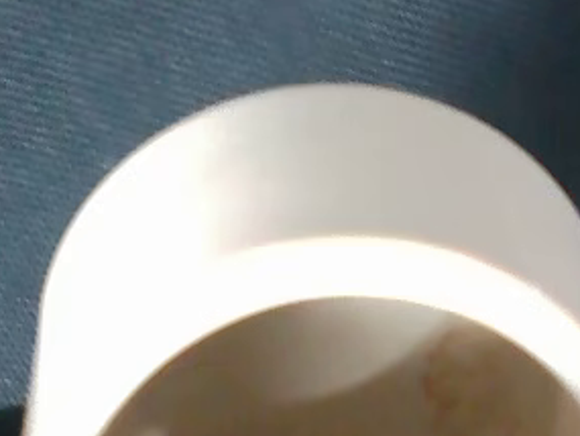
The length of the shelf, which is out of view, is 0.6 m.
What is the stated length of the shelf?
The stated length of the shelf is 0.6 m.
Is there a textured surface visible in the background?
Yes, there is.
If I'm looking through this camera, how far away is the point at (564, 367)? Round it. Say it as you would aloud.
Eight centimetres.
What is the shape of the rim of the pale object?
Rounded, like a ring.
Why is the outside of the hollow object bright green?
It is white, not green.
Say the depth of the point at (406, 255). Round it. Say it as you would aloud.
Eight centimetres.
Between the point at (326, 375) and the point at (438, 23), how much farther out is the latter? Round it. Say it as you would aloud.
Ten centimetres.
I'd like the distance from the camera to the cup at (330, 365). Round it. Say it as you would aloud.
Twelve centimetres.
